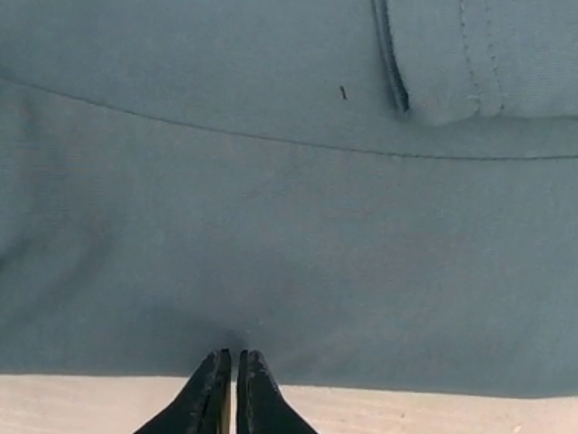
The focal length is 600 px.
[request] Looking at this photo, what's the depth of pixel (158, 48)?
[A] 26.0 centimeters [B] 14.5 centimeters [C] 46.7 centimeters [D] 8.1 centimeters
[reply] B
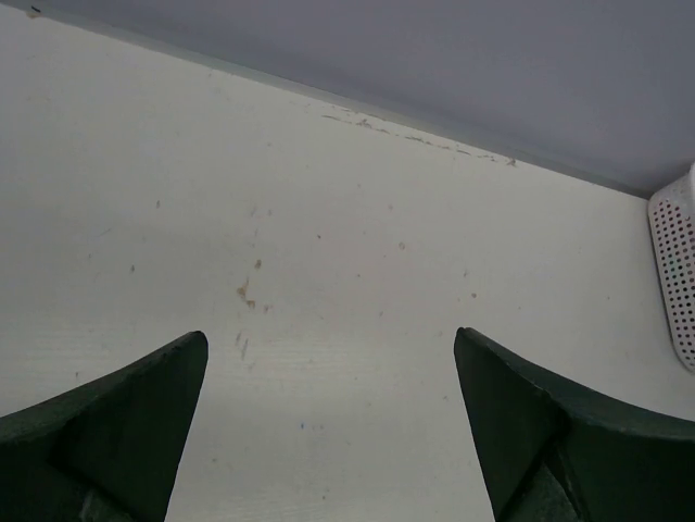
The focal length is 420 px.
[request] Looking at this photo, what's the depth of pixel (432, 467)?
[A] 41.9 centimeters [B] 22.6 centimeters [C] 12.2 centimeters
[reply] A
